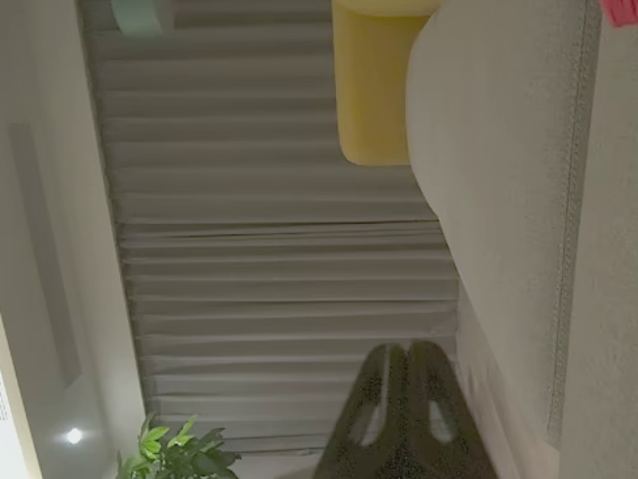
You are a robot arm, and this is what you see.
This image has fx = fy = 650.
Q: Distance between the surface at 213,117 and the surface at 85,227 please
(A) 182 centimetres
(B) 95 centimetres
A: B
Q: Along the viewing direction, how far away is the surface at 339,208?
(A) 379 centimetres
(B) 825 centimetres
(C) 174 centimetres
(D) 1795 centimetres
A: A
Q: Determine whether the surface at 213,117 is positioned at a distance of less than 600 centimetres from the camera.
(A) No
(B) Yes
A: B
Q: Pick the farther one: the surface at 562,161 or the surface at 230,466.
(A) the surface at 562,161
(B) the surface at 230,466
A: B
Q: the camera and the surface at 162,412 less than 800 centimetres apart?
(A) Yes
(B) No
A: A
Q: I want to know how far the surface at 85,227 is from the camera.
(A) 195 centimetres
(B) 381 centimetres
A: B
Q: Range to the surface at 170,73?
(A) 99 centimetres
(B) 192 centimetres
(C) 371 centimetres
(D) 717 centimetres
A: C
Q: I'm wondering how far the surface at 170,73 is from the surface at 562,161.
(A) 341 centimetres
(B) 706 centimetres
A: A
